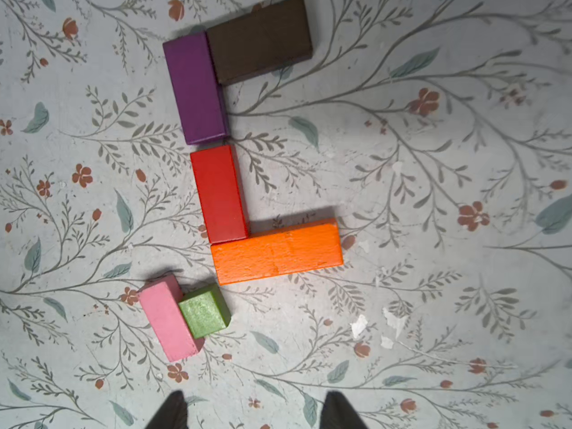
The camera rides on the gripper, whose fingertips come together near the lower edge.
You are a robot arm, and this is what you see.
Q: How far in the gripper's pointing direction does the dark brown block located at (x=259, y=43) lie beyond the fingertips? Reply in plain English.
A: For the fingertips to be even with the dark brown block located at (x=259, y=43), the arm must advance 14.7 cm.
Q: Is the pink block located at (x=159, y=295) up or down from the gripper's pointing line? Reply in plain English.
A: To aim directly at the pink block located at (x=159, y=295), the end effector must shift, in its own frame, down.
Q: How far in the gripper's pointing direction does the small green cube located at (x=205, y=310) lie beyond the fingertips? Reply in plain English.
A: For the fingertips to be even with the small green cube located at (x=205, y=310), the arm must advance 11.8 cm.
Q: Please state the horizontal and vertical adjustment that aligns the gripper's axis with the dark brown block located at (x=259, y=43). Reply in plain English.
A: To line the gripper up with the dark brown block located at (x=259, y=43) in its own frame, it should move 0.2 cm to the left and 10.2 cm up.
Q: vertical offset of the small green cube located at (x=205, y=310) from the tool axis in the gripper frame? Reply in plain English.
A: For the arm to point straight at the small green cube located at (x=205, y=310), its up/down shift in gripper coordinates is 6.2 cm down.
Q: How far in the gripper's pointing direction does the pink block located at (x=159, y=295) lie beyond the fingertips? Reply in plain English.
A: For the fingertips to be even with the pink block located at (x=159, y=295), the arm must advance 12.4 cm.
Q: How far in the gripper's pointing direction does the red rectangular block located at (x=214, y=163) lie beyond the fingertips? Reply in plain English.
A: For the fingertips to be even with the red rectangular block located at (x=214, y=163), the arm must advance 13.8 cm.
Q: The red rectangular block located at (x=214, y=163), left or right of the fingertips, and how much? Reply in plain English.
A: In the left-right direction, the red rectangular block located at (x=214, y=163) is displaced from the claw by 3.2 cm to the left.
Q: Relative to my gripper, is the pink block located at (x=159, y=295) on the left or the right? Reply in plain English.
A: Relative to my fingers, the pink block located at (x=159, y=295) is on my left.
